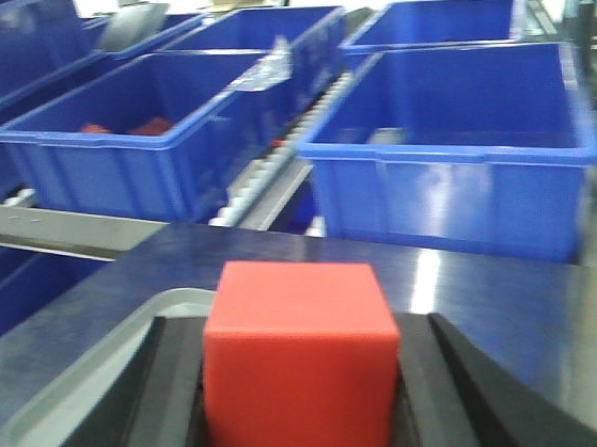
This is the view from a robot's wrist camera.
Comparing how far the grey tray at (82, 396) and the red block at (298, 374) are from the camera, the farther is the grey tray.
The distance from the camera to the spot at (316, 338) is 87 millimetres.
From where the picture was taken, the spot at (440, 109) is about 1036 millimetres away.
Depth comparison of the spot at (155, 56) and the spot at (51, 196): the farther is the spot at (155, 56).
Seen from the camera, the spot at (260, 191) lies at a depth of 964 millimetres.
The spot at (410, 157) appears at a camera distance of 635 millimetres.
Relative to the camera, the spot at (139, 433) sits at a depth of 79 millimetres.
